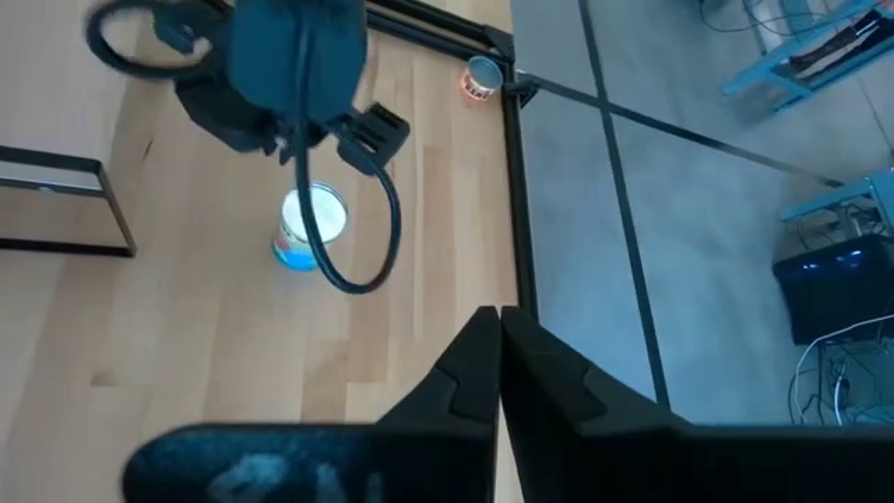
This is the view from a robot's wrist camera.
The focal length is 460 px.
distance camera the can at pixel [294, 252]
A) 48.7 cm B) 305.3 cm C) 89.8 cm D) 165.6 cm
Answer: A)
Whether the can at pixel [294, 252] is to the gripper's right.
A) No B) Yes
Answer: A)
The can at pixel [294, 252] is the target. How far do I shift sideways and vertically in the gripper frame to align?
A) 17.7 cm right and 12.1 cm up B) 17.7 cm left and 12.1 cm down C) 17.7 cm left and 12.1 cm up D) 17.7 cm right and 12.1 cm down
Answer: B)
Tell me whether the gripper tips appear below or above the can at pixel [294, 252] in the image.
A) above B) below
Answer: B)
